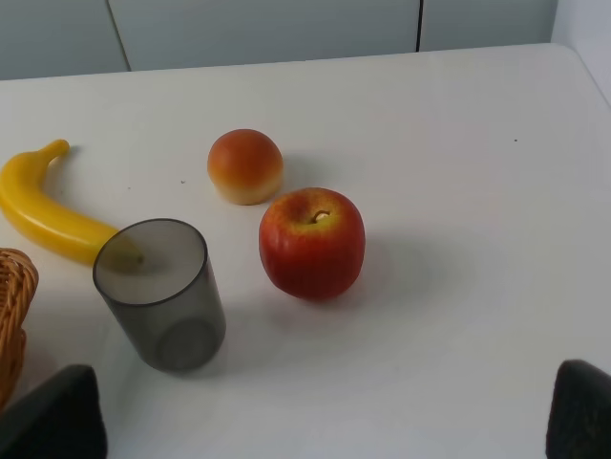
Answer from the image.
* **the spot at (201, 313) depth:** 364 millimetres.
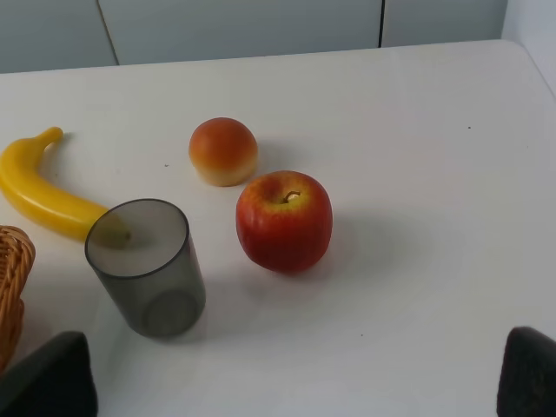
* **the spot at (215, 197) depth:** 505 millimetres.
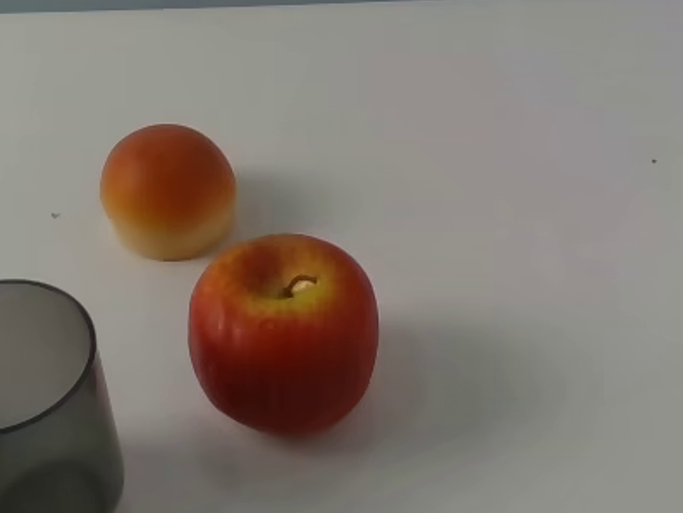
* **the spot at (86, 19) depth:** 664 millimetres.
